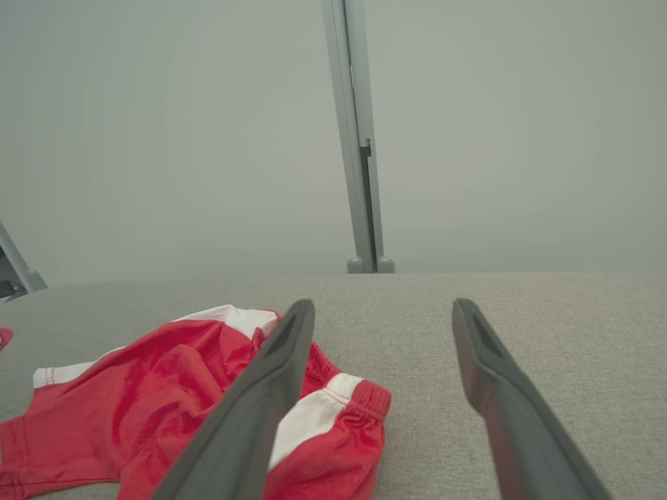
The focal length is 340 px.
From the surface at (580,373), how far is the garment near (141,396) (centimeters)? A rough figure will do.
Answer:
37
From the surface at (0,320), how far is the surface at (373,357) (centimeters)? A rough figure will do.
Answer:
56
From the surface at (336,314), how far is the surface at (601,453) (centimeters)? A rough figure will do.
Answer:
27
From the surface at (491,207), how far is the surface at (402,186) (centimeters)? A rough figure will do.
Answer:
19
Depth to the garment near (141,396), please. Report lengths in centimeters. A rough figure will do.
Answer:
30
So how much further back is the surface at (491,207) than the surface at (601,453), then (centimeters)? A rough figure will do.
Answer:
50
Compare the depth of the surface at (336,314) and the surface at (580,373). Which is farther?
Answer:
surface at (336,314)
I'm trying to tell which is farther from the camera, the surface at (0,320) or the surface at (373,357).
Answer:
surface at (0,320)
